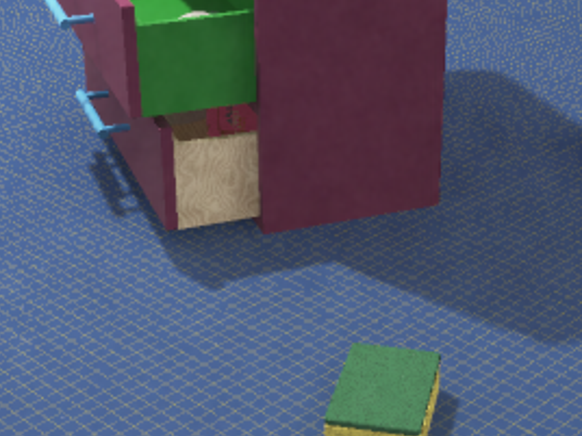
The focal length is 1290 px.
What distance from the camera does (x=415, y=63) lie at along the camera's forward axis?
4.083 feet

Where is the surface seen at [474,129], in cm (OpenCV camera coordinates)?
(21.3, -10.4, 150.3)

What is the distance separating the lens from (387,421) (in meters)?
0.925

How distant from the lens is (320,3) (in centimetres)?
118.5

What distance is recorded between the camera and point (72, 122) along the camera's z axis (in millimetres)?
1542

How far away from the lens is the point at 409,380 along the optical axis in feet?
3.192

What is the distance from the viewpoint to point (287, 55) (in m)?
1.196

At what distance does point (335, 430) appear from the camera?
0.932 metres

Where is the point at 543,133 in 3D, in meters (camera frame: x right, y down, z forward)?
(0.290, -0.097, 1.488)

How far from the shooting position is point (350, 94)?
123.5cm
